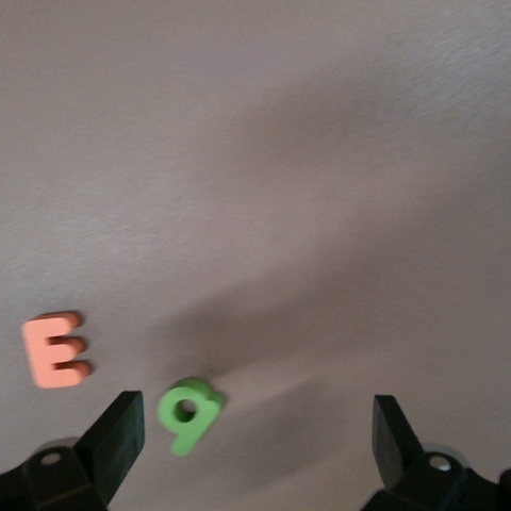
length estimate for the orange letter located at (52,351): 3.2 centimeters
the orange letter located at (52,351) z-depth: 17.6 centimeters
